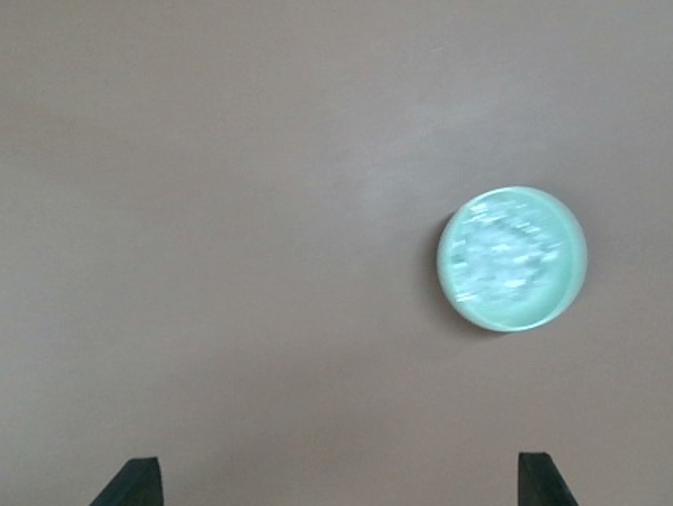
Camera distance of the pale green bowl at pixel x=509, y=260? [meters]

0.581 m

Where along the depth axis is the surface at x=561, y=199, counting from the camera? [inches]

23.9 in

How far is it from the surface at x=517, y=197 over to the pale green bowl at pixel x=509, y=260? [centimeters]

6.1 cm

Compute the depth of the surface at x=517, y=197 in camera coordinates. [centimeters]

57.2 cm

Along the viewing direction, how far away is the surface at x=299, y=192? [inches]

24.0 in

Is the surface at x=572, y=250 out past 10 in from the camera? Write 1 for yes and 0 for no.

1

